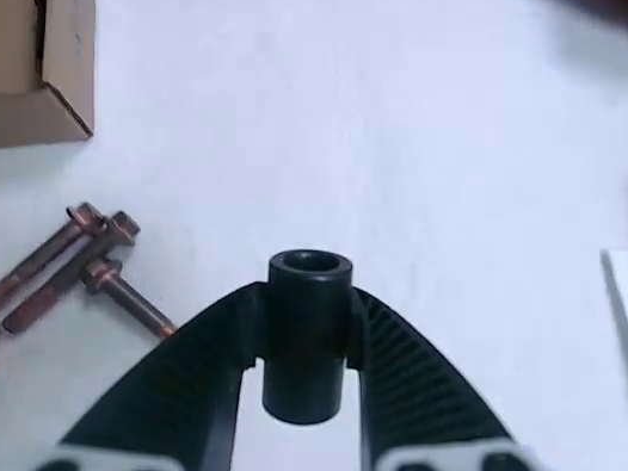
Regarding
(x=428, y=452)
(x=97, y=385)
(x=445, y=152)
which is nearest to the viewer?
(x=428, y=452)

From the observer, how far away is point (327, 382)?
13.1 centimetres

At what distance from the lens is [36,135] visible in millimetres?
276

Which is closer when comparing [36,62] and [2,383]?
[2,383]

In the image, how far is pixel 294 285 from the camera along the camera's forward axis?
4.87 inches

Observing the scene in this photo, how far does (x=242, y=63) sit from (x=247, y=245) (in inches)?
4.20

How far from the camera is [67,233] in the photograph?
0.850 feet

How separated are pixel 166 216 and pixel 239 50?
105 mm

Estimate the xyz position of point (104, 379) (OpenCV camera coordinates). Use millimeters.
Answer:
(-95, 66, 250)

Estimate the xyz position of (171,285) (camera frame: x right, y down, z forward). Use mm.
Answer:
(-69, 24, 263)

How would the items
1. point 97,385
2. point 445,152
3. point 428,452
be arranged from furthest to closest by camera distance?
point 445,152, point 97,385, point 428,452

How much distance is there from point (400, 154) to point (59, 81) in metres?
0.168

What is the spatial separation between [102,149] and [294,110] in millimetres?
104

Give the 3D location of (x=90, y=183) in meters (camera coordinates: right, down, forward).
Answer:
(-0.115, -0.027, 0.280)

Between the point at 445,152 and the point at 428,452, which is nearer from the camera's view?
the point at 428,452

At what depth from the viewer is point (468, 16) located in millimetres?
311

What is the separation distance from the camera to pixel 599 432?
0.244 m

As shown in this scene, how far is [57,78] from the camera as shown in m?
0.241

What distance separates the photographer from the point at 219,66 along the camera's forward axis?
11.86 inches

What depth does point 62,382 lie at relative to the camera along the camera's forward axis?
249 mm

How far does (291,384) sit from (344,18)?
244mm

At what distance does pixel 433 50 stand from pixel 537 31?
0.063 metres

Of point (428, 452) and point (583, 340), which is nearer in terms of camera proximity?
point (428, 452)
